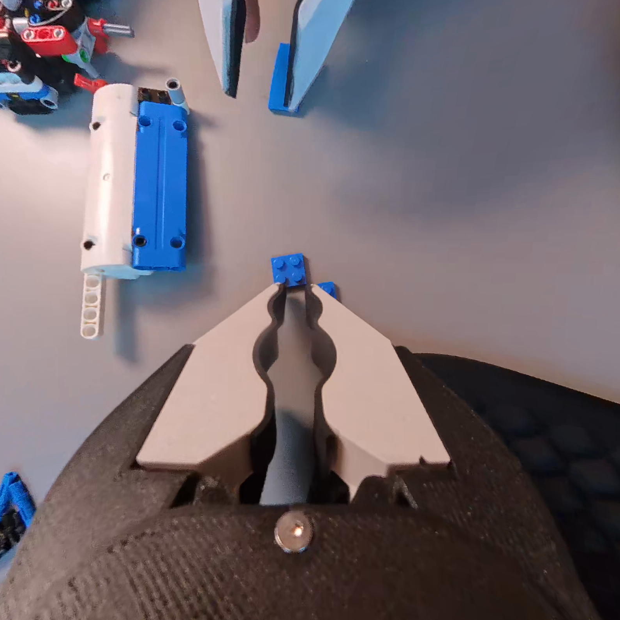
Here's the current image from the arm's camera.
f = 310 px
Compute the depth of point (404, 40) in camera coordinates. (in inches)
6.7 in
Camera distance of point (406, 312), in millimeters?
153 mm
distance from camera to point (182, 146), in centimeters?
16.0 cm
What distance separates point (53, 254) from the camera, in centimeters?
16.8 cm
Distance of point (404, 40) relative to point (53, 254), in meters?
0.220 m
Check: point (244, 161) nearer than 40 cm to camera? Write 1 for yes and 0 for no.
1
